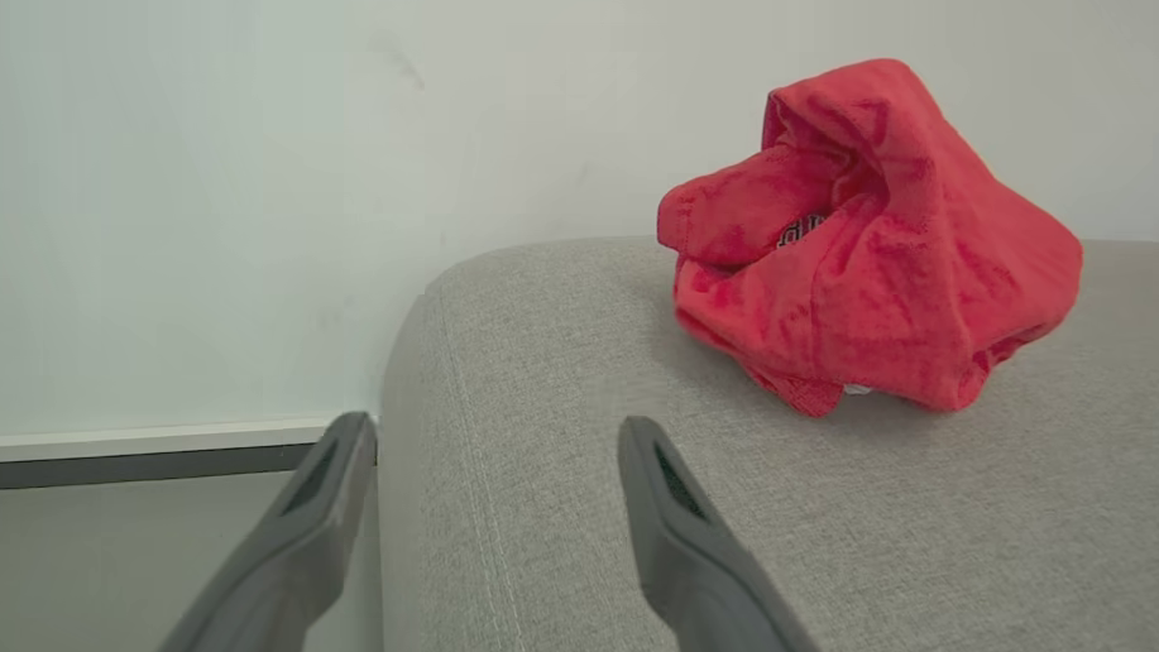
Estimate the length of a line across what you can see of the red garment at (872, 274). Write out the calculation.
Real size: about 13.2 cm
Opposite edges: (755, 155), (981, 385)
Apparent size = sqrt((981 - 755)^2 + (385 - 155)^2) = 322 px
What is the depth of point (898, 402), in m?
0.27
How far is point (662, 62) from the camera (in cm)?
51.8
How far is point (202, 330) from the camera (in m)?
0.59
